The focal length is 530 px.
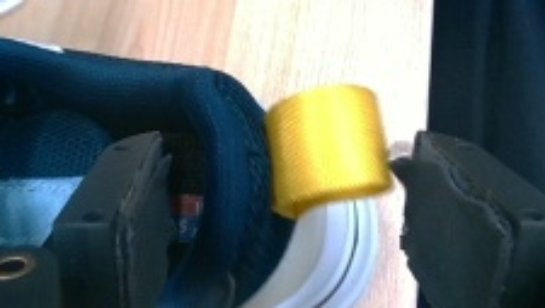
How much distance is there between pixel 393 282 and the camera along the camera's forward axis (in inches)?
7.53

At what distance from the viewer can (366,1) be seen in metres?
0.226

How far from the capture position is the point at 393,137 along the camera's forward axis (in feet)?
0.682

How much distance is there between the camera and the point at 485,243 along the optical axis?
0.081 meters

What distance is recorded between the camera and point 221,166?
0.116 meters

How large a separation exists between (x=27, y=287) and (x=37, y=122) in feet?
0.284

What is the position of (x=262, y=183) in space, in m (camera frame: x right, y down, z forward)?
(-0.002, 0.007, 0.121)

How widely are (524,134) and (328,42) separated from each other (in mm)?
110

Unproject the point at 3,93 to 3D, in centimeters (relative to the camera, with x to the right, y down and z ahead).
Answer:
(-7.4, -1.7, 14.1)

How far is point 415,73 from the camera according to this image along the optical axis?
0.215 m

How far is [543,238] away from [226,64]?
16.2 cm

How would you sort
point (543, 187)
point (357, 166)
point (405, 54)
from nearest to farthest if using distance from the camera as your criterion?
1. point (357, 166)
2. point (405, 54)
3. point (543, 187)

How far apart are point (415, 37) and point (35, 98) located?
15.0cm

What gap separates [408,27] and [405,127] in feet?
0.143

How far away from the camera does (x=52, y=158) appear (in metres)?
0.136

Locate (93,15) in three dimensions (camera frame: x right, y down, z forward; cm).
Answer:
(-7.8, -6.0, 22.7)

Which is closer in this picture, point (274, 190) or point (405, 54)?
point (274, 190)

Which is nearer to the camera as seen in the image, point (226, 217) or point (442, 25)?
point (226, 217)

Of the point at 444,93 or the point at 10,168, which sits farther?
the point at 444,93

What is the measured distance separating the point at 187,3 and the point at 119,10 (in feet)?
0.097

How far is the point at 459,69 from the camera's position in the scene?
269 millimetres

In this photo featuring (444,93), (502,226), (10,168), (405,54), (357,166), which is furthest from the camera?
(444,93)

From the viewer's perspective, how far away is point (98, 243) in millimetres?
73
